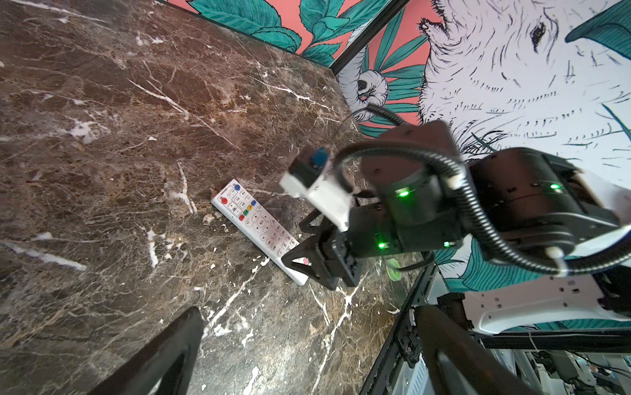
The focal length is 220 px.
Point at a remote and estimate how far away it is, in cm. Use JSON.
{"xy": [233, 200], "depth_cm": 32.1}
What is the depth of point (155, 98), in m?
0.317
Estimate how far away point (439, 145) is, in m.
0.156
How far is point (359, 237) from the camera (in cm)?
24.5
